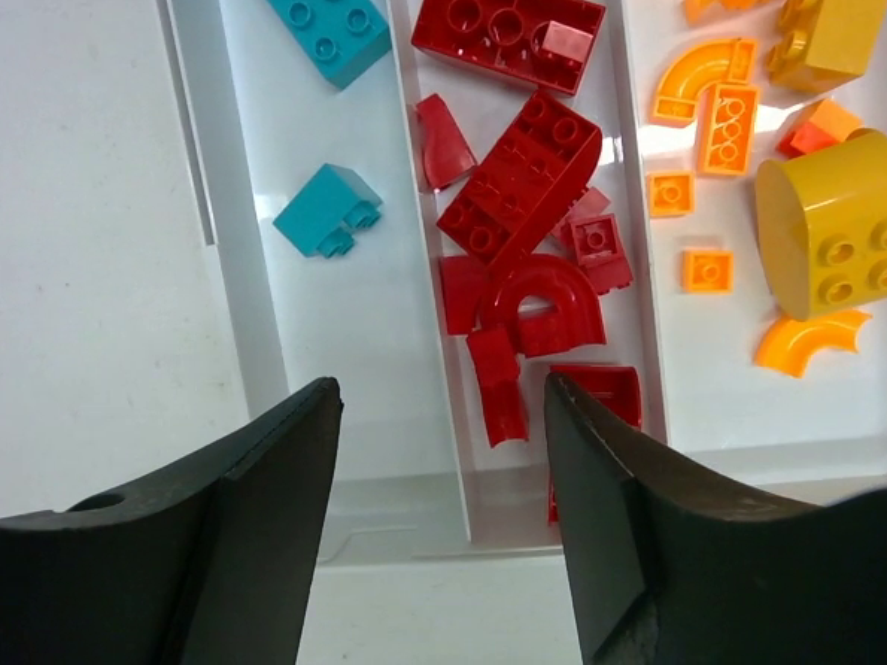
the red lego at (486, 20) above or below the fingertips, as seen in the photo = above
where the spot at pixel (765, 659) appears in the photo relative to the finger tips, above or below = below
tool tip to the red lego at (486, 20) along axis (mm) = 136
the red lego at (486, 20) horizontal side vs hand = right
